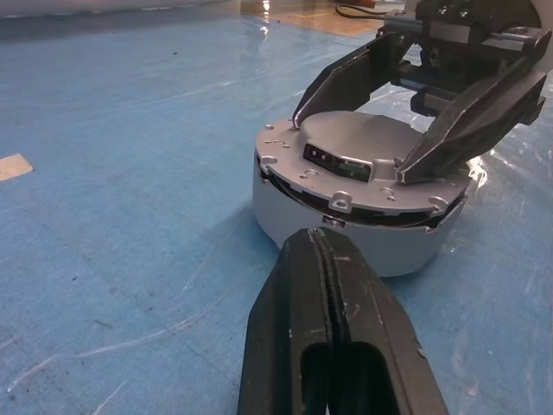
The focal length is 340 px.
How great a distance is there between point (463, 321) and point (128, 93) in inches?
12.08

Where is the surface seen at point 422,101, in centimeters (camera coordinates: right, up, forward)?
(7.2, 5.5, 16.9)

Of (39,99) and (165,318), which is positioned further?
(39,99)

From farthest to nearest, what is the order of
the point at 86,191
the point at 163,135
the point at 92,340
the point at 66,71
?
the point at 66,71 → the point at 163,135 → the point at 86,191 → the point at 92,340

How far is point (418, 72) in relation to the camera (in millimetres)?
171

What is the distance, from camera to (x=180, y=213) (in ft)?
0.569

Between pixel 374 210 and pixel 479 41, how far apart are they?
0.090 metres

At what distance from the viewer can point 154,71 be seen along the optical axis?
35.8 centimetres

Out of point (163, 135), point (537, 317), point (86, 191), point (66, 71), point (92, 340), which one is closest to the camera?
point (92, 340)

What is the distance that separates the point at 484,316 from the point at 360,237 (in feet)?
0.235

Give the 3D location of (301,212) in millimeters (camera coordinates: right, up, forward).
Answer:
(8, -1, 124)

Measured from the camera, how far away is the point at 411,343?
0.061m

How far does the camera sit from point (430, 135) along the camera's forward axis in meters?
0.124

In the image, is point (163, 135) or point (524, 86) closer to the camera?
point (524, 86)

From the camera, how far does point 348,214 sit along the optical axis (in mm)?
118

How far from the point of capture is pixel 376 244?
0.121m

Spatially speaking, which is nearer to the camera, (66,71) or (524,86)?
(524,86)

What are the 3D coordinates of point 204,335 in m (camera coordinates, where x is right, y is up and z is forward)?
(-0.027, -0.045, 0.122)

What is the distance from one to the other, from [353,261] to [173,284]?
0.088m

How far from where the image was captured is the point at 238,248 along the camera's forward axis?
0.157 meters

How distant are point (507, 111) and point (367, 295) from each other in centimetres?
10.2

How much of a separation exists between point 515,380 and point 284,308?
0.356 ft

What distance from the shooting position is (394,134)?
147 mm
